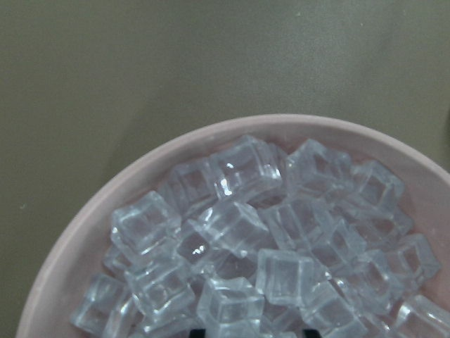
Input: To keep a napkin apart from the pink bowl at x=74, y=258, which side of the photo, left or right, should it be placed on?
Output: right
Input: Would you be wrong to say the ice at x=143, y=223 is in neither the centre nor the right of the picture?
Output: no
